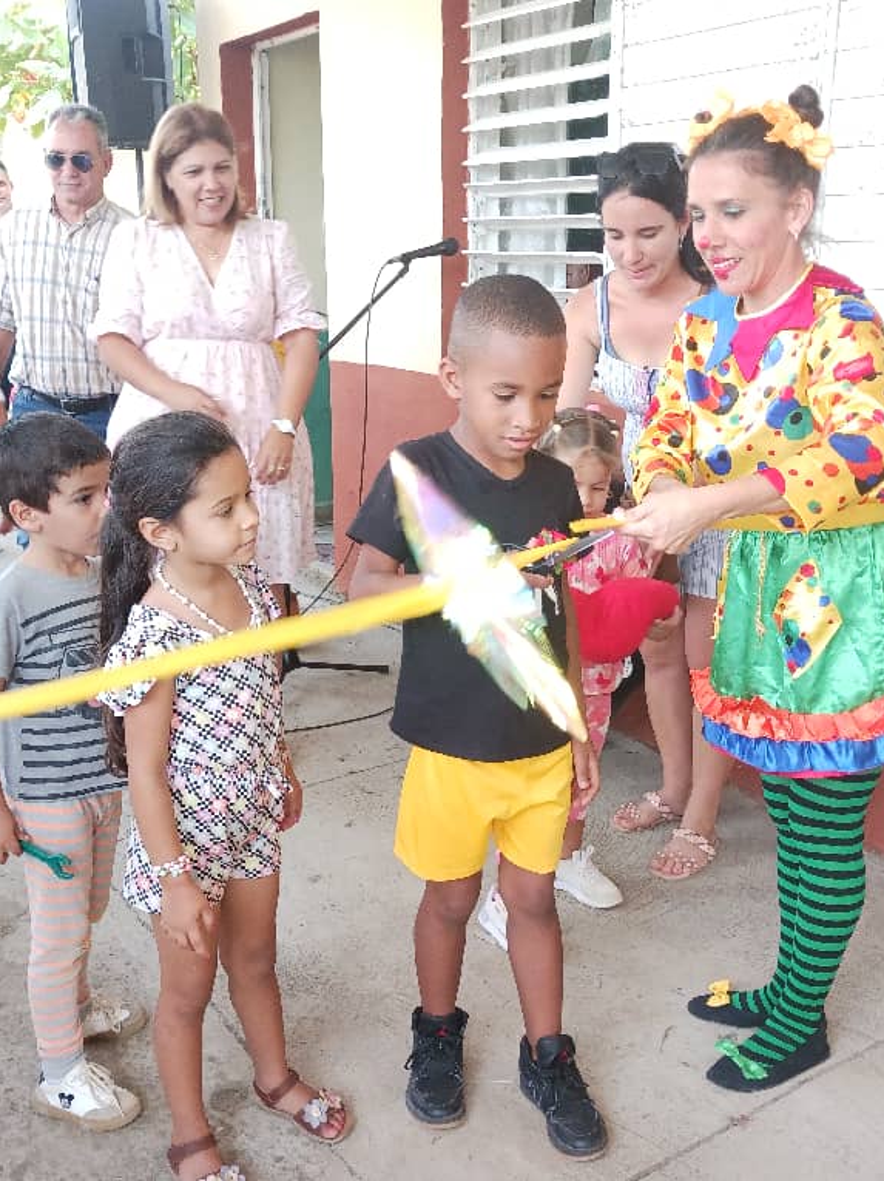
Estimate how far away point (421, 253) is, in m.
3.816
